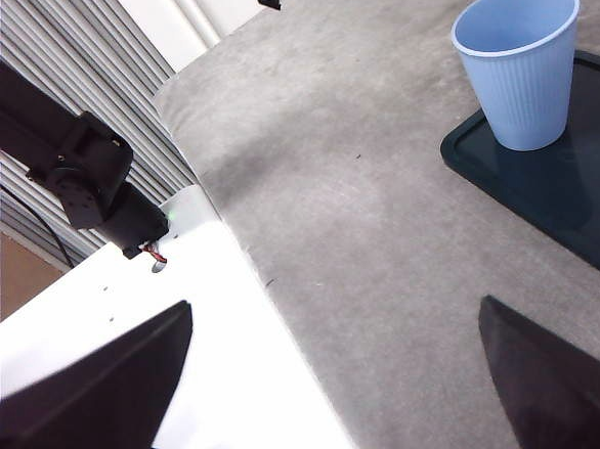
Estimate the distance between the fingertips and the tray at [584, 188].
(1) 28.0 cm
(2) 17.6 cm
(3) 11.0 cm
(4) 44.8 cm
1
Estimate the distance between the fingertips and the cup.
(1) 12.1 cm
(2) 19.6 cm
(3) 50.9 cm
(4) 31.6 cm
4
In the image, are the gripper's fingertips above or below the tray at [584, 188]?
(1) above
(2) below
2
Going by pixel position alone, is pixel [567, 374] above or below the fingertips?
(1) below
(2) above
1
